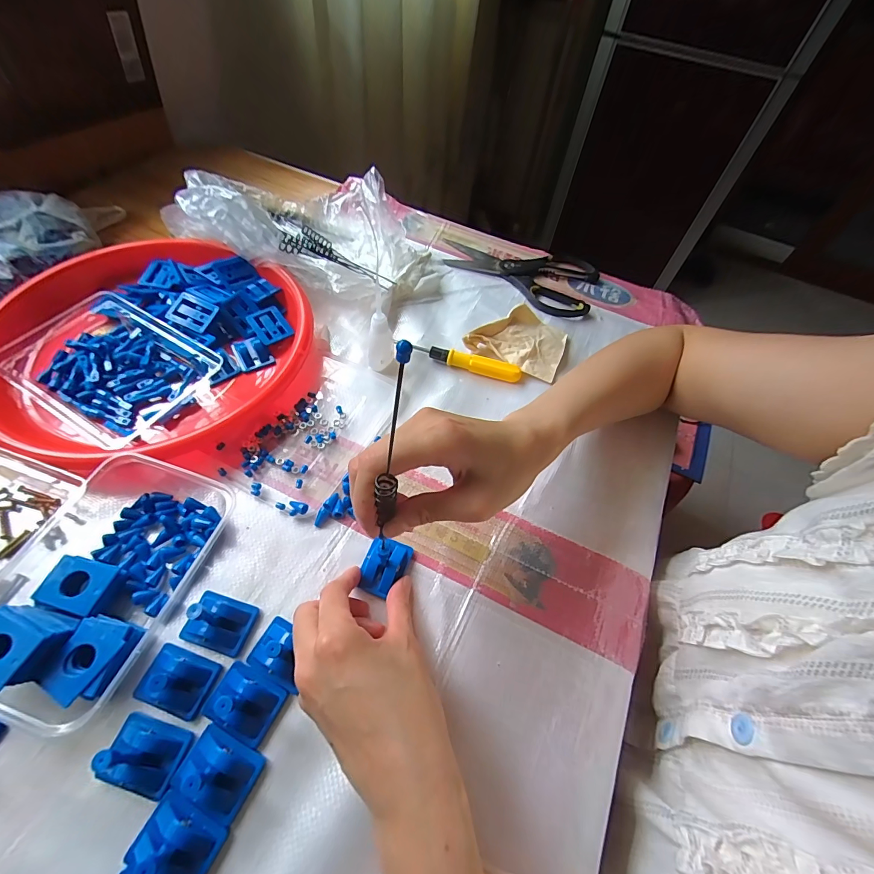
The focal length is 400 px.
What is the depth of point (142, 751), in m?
0.21
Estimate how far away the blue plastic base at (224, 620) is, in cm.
28.3
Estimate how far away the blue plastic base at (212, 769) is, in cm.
24.1
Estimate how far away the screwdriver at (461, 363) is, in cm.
43.5
